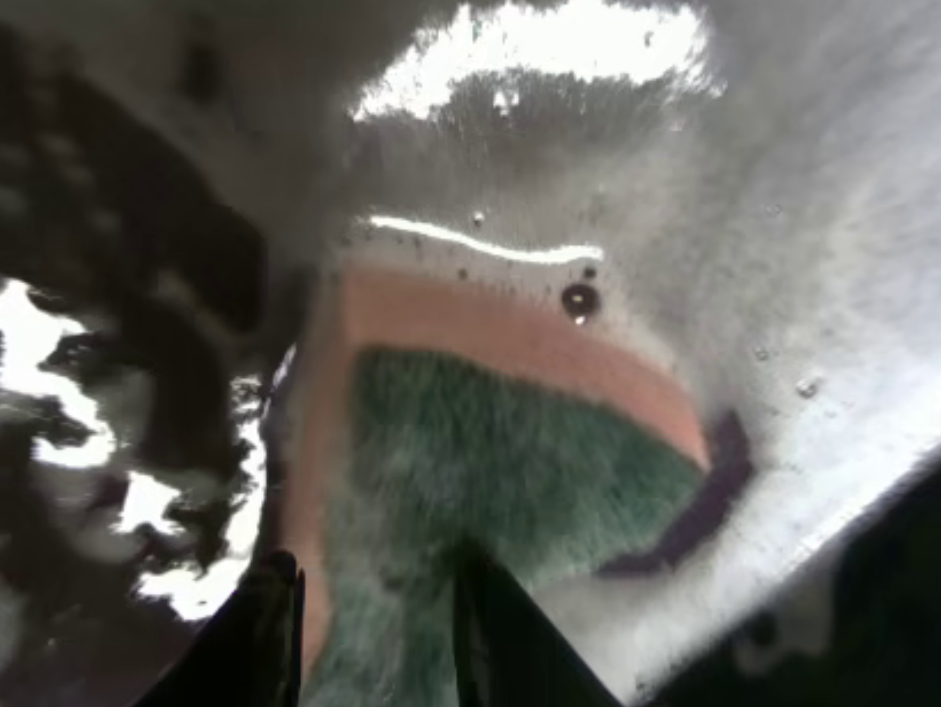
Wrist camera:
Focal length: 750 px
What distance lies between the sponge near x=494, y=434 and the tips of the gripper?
2.8 cm.
